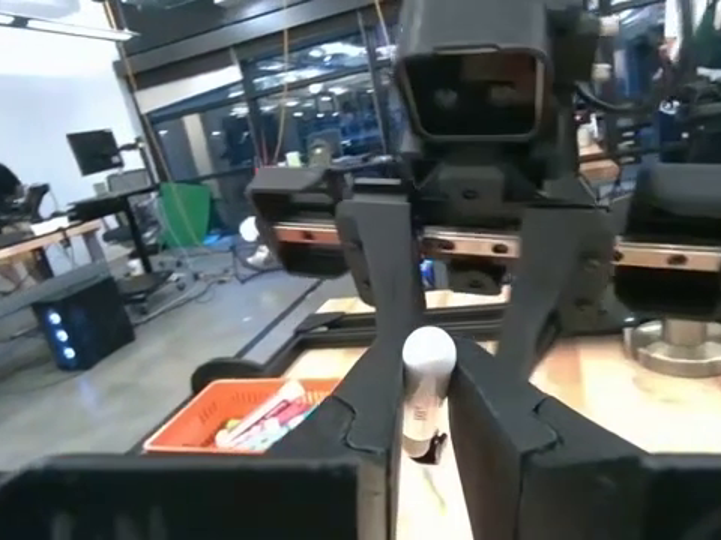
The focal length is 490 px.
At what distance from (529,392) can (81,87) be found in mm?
5752

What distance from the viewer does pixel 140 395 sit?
266.2 centimetres

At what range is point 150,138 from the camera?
17.071 feet

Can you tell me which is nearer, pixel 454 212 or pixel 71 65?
pixel 454 212

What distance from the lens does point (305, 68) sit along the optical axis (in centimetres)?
466.7

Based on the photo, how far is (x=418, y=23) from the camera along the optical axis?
0.488ft

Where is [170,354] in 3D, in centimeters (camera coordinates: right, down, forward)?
(-120.2, 53.9, 312.7)

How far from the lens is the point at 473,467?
3.28 inches

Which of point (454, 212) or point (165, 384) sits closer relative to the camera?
point (454, 212)

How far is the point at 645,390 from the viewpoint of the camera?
1.424 feet

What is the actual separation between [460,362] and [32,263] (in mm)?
4259

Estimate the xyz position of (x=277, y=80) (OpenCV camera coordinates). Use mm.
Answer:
(-804, -1844, 4762)

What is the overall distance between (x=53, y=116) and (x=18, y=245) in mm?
1976

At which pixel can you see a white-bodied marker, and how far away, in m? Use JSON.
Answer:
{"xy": [425, 381], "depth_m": 0.096}

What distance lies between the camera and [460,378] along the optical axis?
88 mm

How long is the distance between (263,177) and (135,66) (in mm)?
5778

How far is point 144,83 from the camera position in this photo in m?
5.115

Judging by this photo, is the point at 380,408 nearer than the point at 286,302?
Yes
